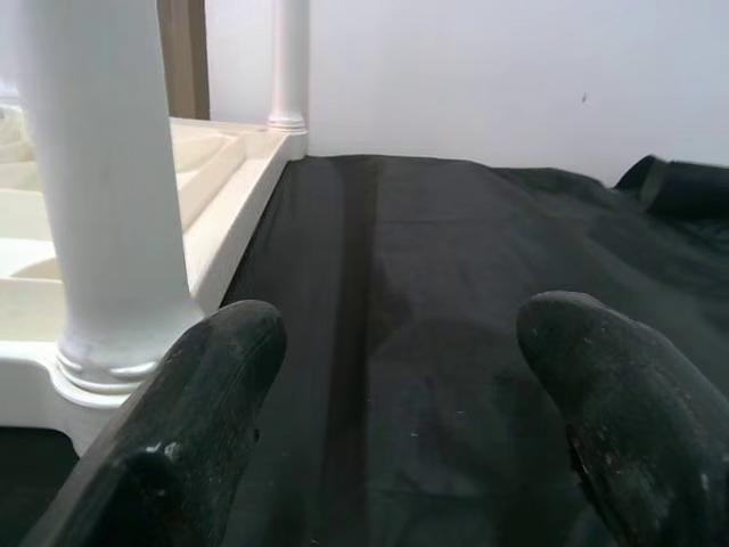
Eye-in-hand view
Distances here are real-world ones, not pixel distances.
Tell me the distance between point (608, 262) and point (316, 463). 25.3 cm.
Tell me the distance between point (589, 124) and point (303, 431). 57.5 cm.
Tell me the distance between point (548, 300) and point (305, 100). 52.4 cm.
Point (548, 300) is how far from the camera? 9.3 cm.
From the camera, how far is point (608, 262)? 31.2 cm.
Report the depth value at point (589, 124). 58.6 cm.
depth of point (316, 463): 15.0 cm.
